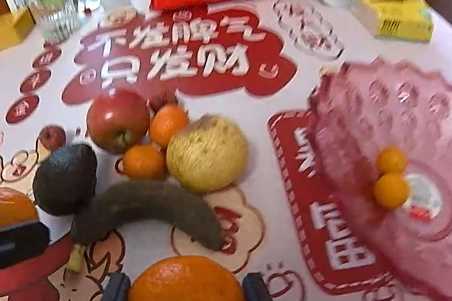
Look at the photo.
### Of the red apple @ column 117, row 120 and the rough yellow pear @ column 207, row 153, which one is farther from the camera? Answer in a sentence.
Of the rough yellow pear @ column 207, row 153 and the red apple @ column 117, row 120, the camera is farther from the red apple.

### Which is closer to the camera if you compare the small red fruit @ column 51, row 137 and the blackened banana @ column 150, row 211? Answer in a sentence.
The nearer to the camera, of the small red fruit @ column 51, row 137 and the blackened banana @ column 150, row 211, is the blackened banana.

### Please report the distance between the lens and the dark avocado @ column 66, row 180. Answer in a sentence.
From the lens, the dark avocado @ column 66, row 180 is about 26.4 centimeters away.

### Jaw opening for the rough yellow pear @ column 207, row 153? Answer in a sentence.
The breadth of the rough yellow pear @ column 207, row 153 is about 7.2 centimeters.

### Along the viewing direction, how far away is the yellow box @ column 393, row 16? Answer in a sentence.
Measured from the camera, the yellow box @ column 393, row 16 is 38.6 centimeters away.

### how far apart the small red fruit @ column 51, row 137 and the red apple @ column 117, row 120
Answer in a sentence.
The small red fruit @ column 51, row 137 and the red apple @ column 117, row 120 are 9.2 centimeters apart.

